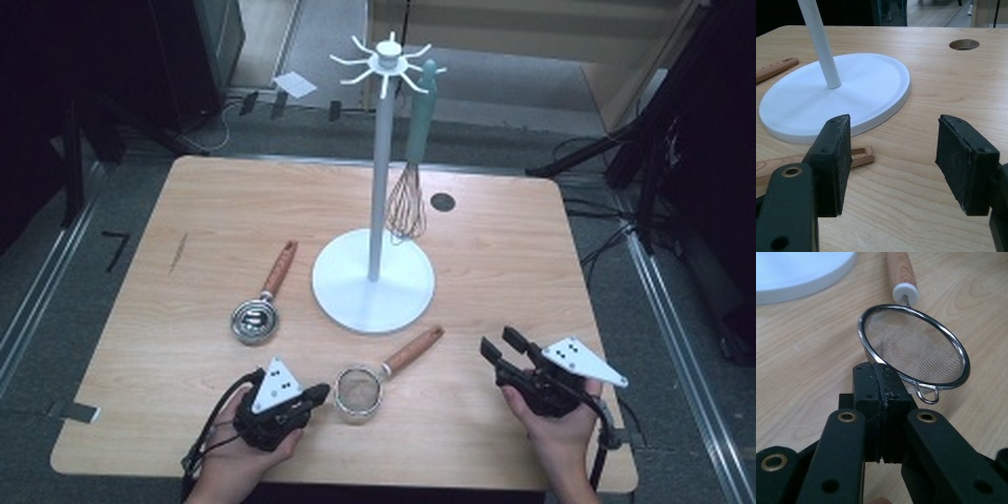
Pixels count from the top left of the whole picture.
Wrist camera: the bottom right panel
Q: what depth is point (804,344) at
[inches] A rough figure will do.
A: 6 inches
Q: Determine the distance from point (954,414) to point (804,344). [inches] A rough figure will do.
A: 4 inches
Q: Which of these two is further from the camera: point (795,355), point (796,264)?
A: point (796,264)
